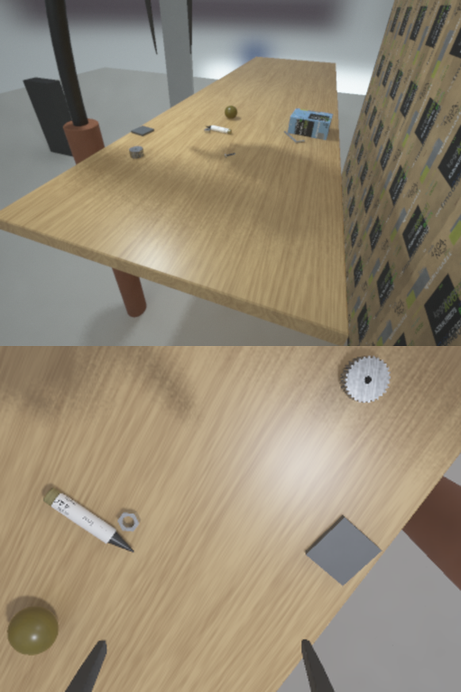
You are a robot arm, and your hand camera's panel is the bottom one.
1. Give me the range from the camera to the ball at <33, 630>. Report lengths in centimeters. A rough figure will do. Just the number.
38
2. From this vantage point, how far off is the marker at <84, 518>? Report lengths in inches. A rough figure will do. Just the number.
14
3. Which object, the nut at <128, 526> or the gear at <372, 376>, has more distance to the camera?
nut
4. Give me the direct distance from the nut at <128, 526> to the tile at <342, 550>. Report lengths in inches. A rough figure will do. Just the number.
7
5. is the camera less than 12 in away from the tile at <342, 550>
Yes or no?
no
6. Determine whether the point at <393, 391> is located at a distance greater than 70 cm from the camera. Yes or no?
no
